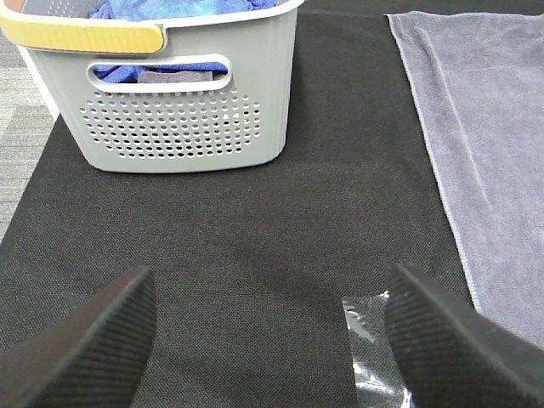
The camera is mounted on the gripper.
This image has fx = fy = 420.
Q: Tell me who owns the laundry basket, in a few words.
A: Can't tell from the photo.
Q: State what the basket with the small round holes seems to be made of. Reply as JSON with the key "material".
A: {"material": "plastic"}
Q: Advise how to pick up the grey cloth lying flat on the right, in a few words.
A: Pinch an edge and lift gently.
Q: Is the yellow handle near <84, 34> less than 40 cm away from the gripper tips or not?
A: yes
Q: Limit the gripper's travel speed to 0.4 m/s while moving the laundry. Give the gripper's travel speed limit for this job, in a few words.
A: 0.4 m/s
